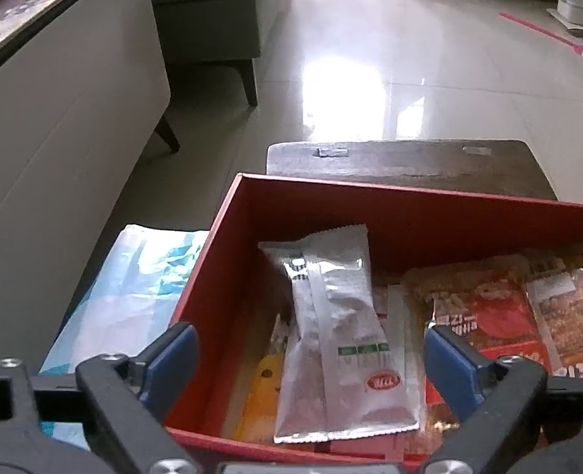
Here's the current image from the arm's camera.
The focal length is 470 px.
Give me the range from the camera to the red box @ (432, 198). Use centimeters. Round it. Somewhere near 28cm.
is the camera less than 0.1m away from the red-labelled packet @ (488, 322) no
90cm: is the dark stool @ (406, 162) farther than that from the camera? no
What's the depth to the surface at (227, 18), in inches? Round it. That's 31in.
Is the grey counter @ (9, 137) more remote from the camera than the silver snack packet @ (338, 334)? yes
